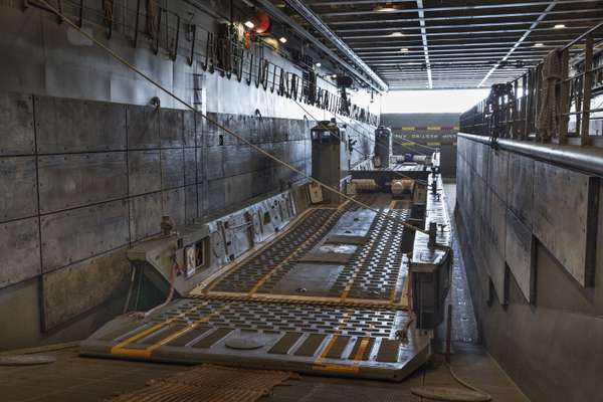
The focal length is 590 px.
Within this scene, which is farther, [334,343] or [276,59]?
[276,59]

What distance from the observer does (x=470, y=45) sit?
21.2 metres

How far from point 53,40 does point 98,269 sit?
269cm

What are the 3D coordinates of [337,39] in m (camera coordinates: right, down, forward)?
(1.09, -4.93, 17.94)

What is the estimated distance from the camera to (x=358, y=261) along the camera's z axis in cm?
944

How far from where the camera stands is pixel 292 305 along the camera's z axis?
7301mm

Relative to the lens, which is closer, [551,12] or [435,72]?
[551,12]

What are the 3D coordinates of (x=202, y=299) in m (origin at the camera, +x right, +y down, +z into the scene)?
(-1.28, 1.28, 7.59)

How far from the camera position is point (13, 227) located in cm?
562

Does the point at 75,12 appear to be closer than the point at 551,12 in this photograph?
Yes

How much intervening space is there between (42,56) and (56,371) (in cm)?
325

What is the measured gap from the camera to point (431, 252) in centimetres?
746

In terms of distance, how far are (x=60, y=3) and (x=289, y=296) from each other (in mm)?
4347

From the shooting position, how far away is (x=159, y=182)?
879 centimetres

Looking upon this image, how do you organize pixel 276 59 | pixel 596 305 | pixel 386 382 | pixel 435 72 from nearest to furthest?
1. pixel 596 305
2. pixel 386 382
3. pixel 276 59
4. pixel 435 72

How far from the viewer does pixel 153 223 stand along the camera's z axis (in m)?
8.57

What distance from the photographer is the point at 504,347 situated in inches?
276

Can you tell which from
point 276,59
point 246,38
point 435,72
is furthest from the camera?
point 435,72

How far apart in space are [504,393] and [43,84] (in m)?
5.50

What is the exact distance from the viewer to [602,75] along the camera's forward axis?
53.3 ft

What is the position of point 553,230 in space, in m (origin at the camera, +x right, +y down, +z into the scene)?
(2.14, 0.25, 4.99)

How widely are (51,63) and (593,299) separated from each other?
5642 mm

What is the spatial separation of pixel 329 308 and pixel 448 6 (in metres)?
10.1
